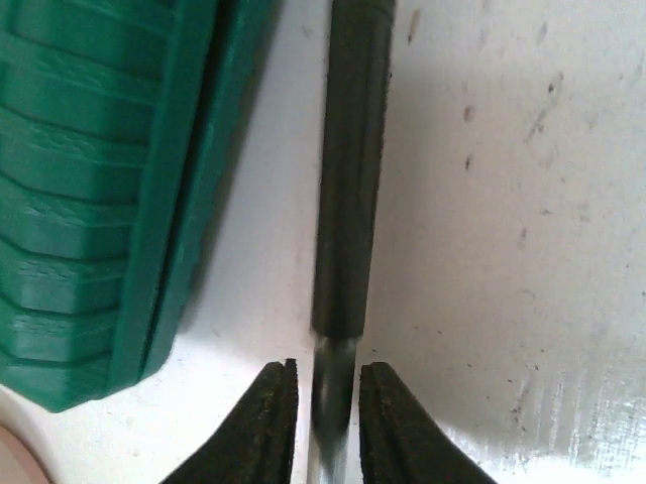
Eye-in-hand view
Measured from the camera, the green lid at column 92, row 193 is 7.8 centimeters away.
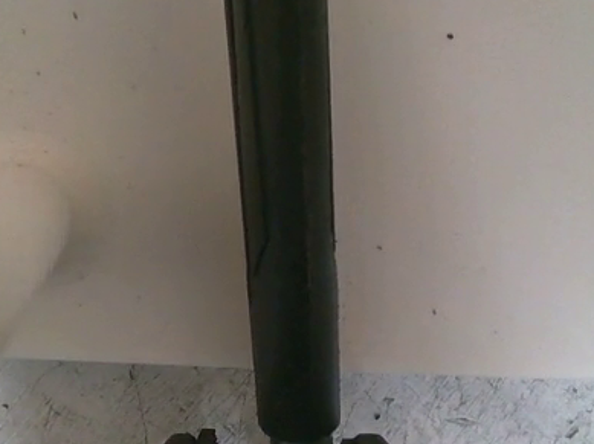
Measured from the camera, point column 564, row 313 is 10.9 centimeters away.
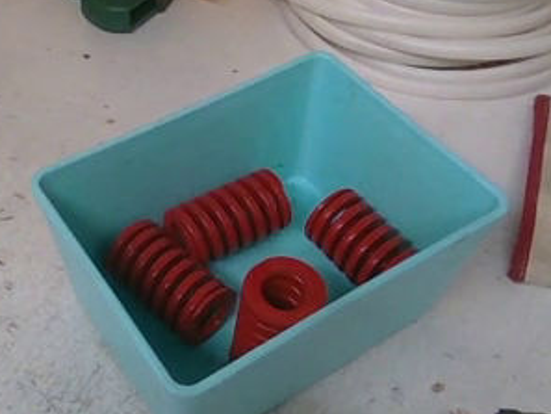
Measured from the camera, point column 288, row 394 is 28.1 centimeters away.
